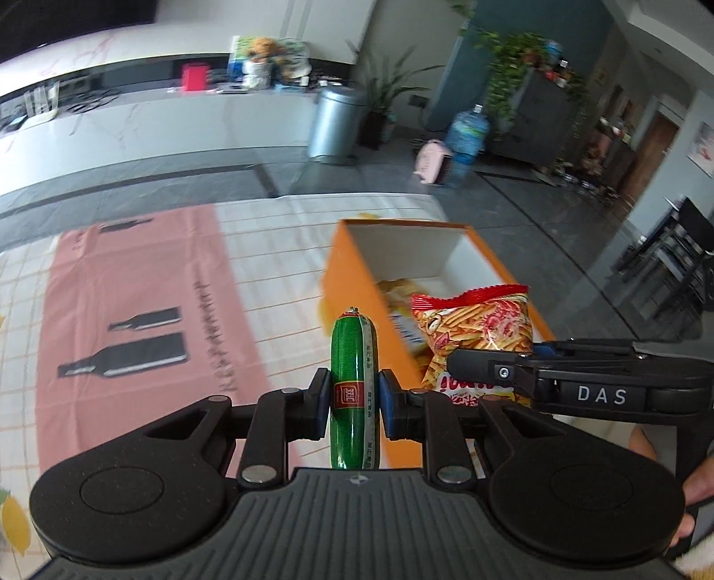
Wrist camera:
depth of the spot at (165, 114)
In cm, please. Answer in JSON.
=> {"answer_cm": 122.6}
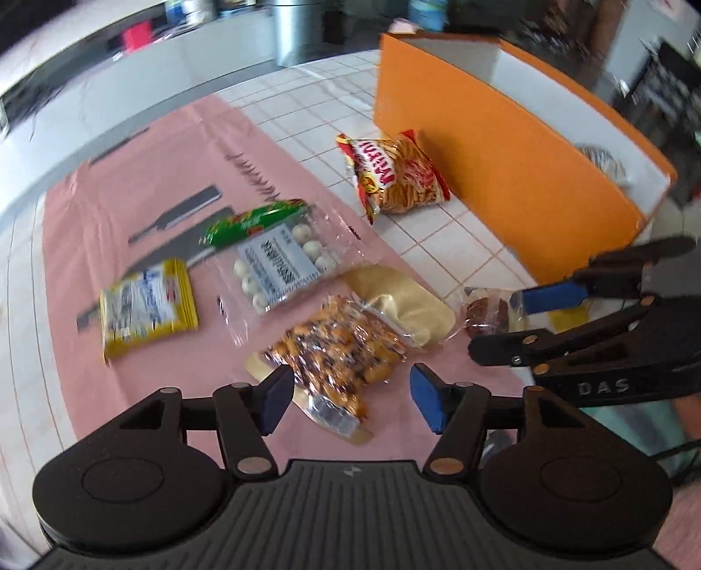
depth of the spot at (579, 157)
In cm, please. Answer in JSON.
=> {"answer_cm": 16.7}
